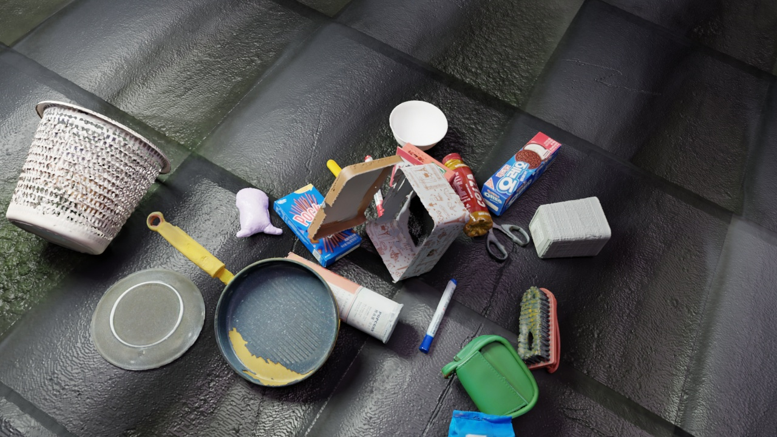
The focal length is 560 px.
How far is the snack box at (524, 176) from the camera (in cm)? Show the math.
Opposite edges: (486, 205), (552, 138)
Real span parallel to the image plane ~ 18.8 cm
Span in pixels = sqrt((552 - 486)**2 + (205 - 138)**2) = 94 px
Depth = focal length * real span / span in pixels = 560 * 18.8 / 94 = 112.0 cm
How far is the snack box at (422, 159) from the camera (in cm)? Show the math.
Opposite edges: (397, 147), (454, 177)
Real span parallel to the image plane ~ 12.1 cm
Span in pixels = sqrt((454 - 397)**2 + (177 - 147)**2) = 64 px
Depth = focal length * real span / span in pixels = 560 * 12.1 / 64 = 105.9 cm
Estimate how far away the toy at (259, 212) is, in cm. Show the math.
Opposite edges: (249, 187), (249, 236)
Real span parallel to the image plane ~ 9.0 cm
Span in pixels = 236 - 187 = 49 px
Depth = focal length * real span / span in pixels = 560 * 9.0 / 49 = 102.9 cm
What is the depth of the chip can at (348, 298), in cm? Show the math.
Opposite edges: (286, 256), (401, 310)
Real span parallel to the image plane ~ 21.2 cm
Span in pixels = sqrt((401 - 286)**2 + (310 - 256)**2) = 127 px
Depth = focal length * real span / span in pixels = 560 * 21.2 / 127 = 93.5 cm
